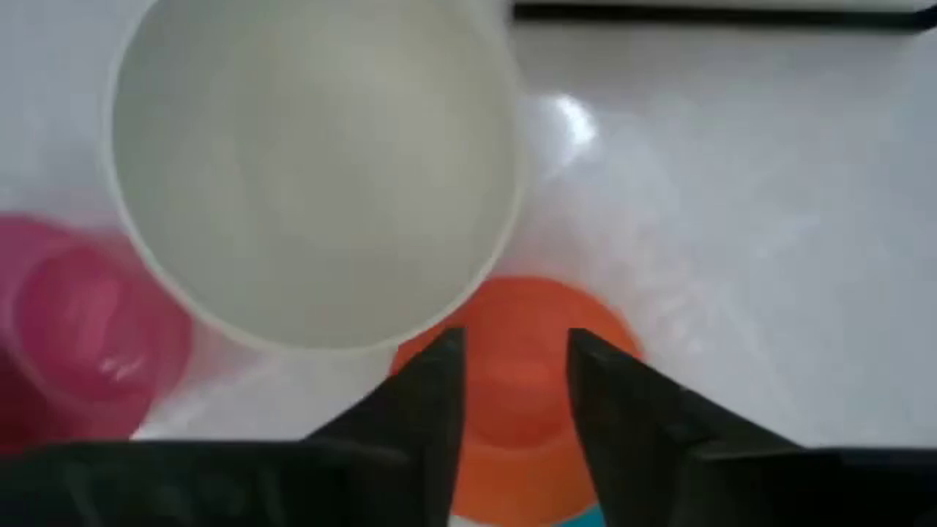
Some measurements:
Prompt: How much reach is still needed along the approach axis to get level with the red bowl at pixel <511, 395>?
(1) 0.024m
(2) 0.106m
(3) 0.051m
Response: (2) 0.106m

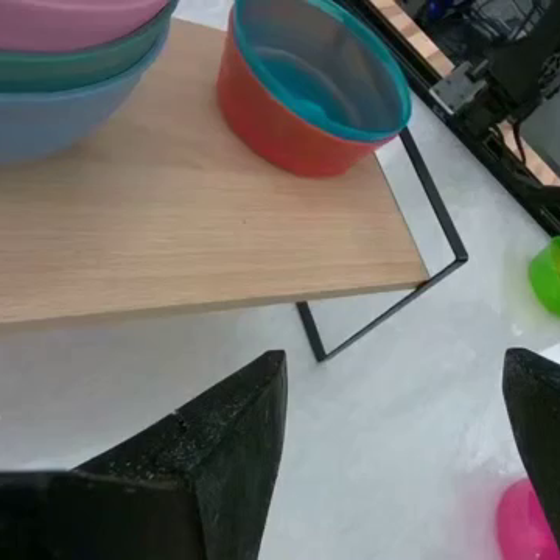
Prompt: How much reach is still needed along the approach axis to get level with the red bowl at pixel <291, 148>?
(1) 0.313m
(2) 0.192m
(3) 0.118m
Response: (2) 0.192m

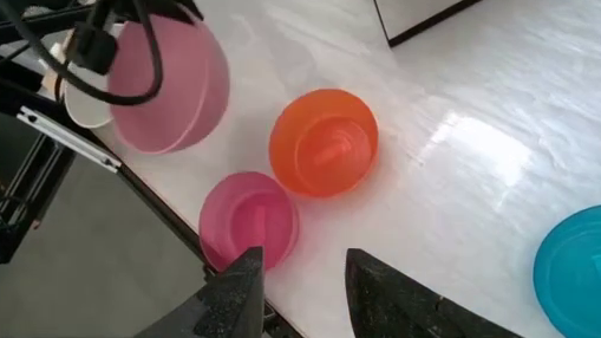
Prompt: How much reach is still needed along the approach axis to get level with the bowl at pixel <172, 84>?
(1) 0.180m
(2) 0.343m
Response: (2) 0.343m

